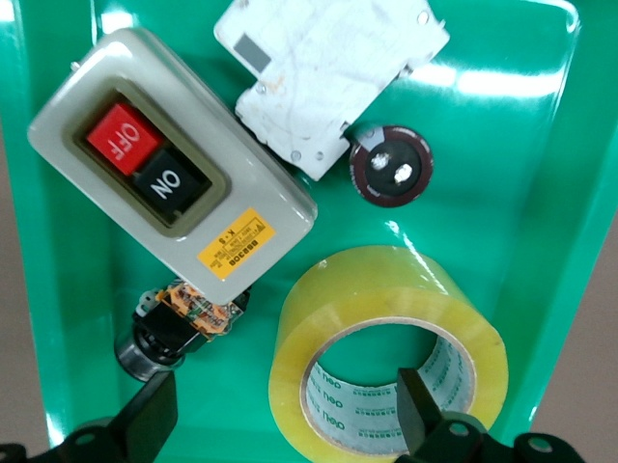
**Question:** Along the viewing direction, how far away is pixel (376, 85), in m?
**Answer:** 0.141 m

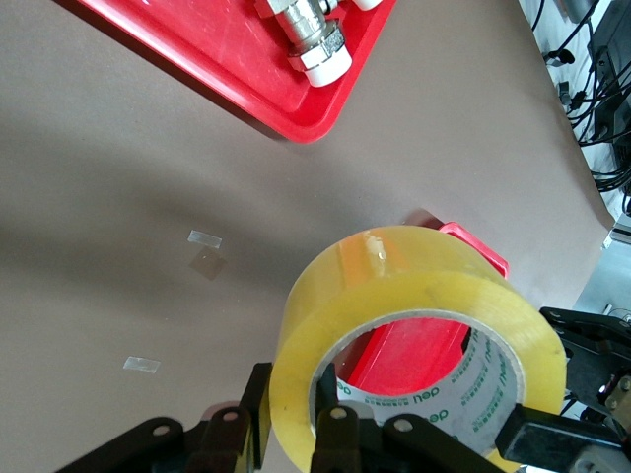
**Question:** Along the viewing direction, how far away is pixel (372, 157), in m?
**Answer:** 0.438 m

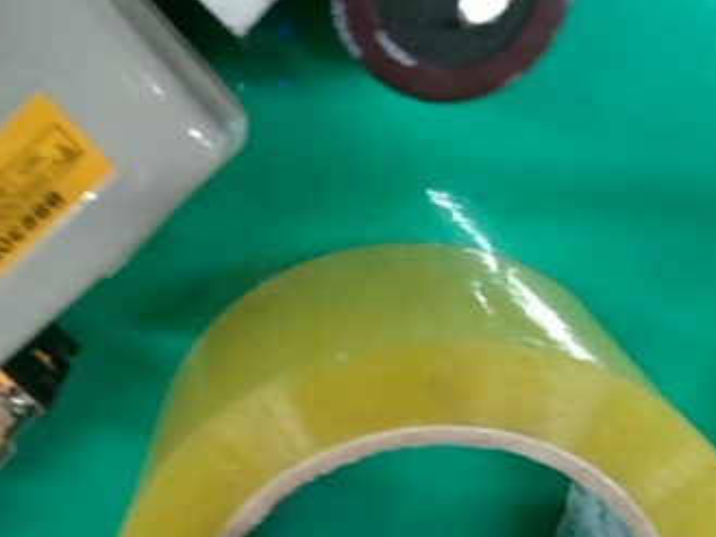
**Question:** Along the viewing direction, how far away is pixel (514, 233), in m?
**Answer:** 0.170 m

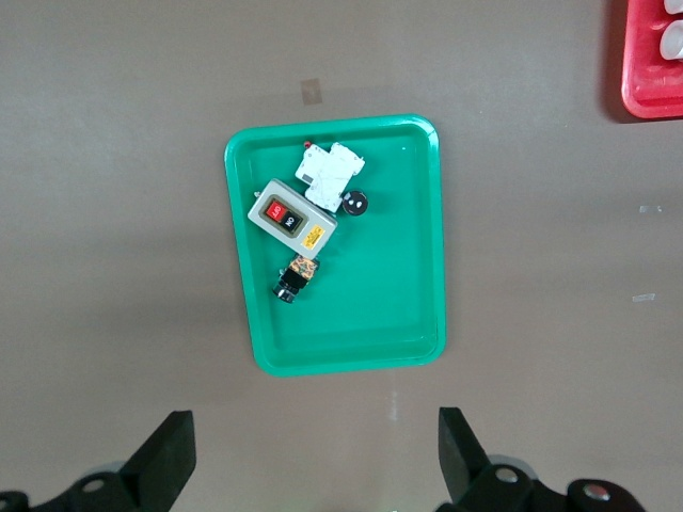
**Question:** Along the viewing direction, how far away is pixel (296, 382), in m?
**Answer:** 0.609 m

